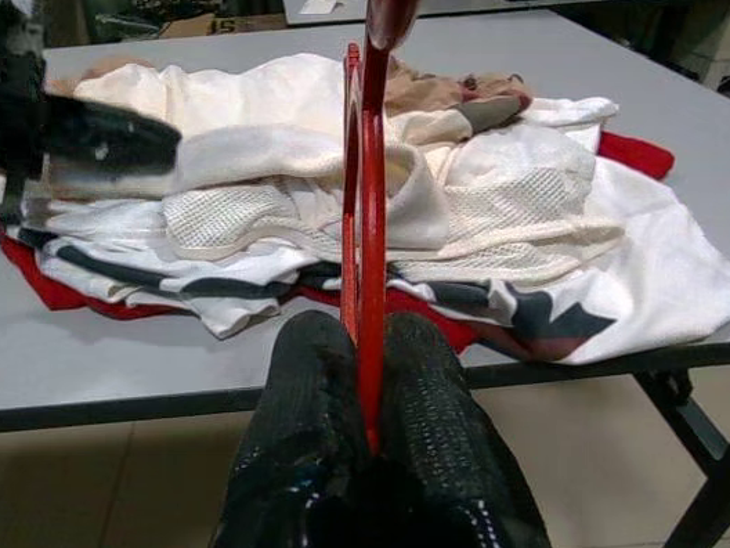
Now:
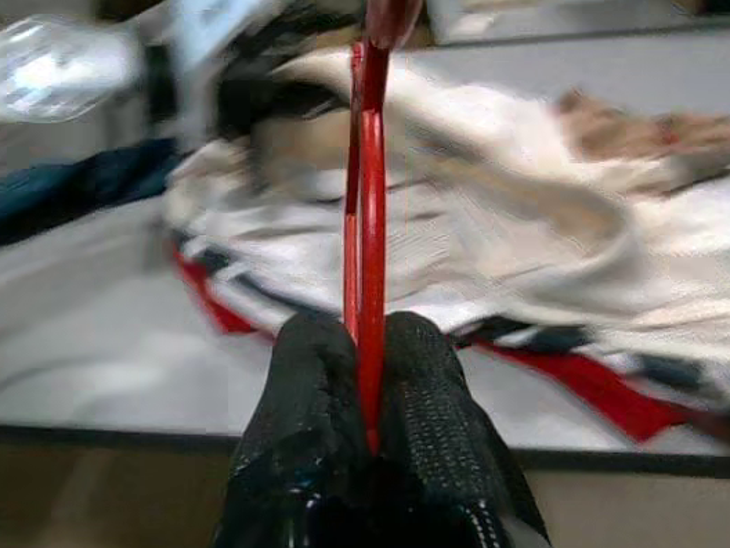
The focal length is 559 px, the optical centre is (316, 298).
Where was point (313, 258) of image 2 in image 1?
[136, 227]
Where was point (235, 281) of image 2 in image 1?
[60, 255]
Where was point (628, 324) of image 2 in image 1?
[430, 257]
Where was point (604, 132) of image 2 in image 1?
[417, 92]
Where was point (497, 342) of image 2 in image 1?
[324, 286]
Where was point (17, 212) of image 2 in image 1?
out of view
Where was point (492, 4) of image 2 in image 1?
out of view
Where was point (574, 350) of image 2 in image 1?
[388, 285]
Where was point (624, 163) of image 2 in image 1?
[420, 116]
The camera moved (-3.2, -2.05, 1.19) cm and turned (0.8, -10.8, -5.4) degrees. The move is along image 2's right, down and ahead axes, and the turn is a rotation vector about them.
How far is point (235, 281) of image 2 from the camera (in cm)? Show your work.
In image 1: (60, 255)
Lens distortion: small
Corrected for the turn = (60, 255) rotated by (-0.8, 10.8, 5.4) degrees = (183, 248)
Parallax in x = 183 − 235 = -52 px
Pixels from centre = 183 − 316 = -133 px
Depth = (focal length × move right − pixels from centre × move ahead) ÷ parallax = (559 × (-3.2) − (-133) × 1.19) ÷ (-52) = (-1788.8 − (-158.27)) ÷ (-52) = -1630.53 ÷ (-52) = 31.4 cm
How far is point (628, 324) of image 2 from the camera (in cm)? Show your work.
In image 1: (430, 257)
Lens distortion: small
Corrected for the turn = (430, 257) rotated by (-0.8, 10.8, 5.4) degrees = (549, 279)
Parallax in x = 549 − 628 = -79 px
Pixels from centre = 549 − 316 = 233 px
Depth = (focal length × move right − pixels from centre × move ahead) ÷ parallax = (559 × (-3.2) − 233 × 1.19) ÷ (-79) = (-1788.8 − 277.27) ÷ (-79) = -2066.07 ÷ (-79) = 26.2 cm
